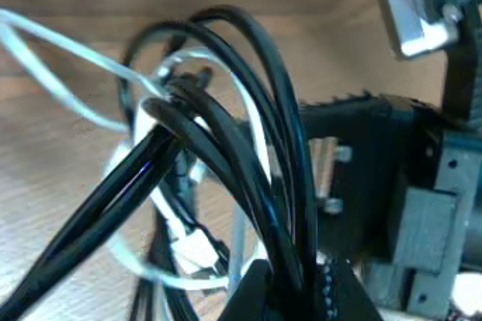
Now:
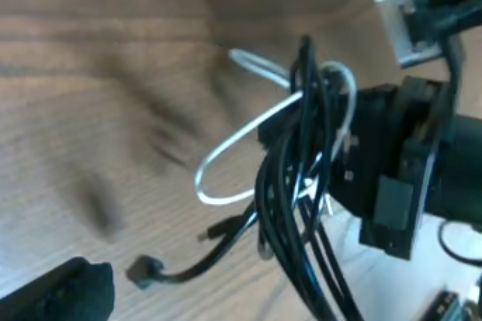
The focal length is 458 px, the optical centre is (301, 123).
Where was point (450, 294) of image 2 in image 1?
[454, 313]
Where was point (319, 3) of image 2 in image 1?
[308, 2]
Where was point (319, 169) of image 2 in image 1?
moved
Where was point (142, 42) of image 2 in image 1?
[103, 42]
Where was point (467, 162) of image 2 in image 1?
moved
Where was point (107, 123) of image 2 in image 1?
[60, 128]
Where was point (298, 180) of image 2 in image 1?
moved
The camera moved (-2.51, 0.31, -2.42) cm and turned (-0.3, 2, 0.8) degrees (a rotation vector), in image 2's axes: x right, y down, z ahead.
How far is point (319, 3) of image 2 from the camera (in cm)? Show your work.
In image 1: (308, 2)
Lens distortion: small
With the camera's turn undone = (308, 2) rotated by (0.3, -2, -0.8) degrees = (290, -1)
Shift in x = 290 − 319 = -29 px
Pixels from centre = 290 − 301 = -11 px
Depth = (focal length × move right − pixels from centre × move ahead) ÷ shift = (458 × (-2.51) − (-11) × (-2.42)) ÷ (-29) = (-1149.58 − 26.62) ÷ (-29) = -1176.2 ÷ (-29) = 40.6 cm
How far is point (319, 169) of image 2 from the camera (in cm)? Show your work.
In image 1: it moved, so can't triangulate
Depth by eye ≈ 21.5 cm
